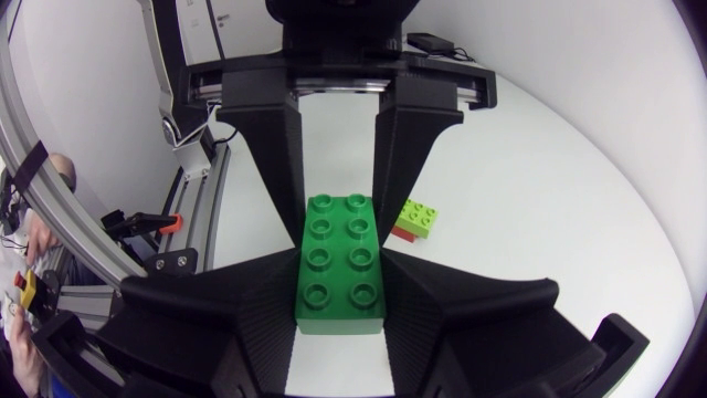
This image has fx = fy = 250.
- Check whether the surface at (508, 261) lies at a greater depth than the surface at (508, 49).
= Nope.
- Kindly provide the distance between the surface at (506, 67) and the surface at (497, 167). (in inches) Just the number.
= 22.3
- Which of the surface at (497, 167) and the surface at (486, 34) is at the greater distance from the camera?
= surface at (486, 34)
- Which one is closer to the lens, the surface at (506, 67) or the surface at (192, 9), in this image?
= surface at (506, 67)
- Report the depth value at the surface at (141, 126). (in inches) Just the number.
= 52.4
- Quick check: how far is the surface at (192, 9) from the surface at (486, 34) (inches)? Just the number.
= 110.1
